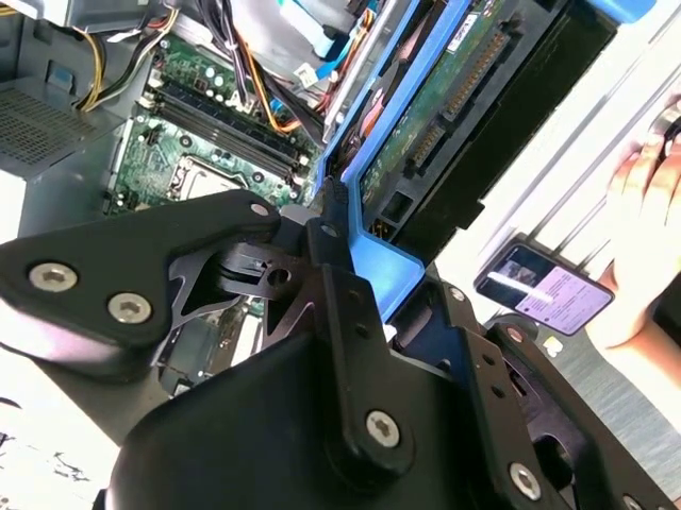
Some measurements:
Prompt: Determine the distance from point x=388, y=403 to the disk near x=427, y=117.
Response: Approximately 0.081 m.

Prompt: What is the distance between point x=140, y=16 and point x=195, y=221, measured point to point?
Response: Roughly 0.276 m in a straight line.

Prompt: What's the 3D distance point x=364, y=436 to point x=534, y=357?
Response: I get 0.071 m.

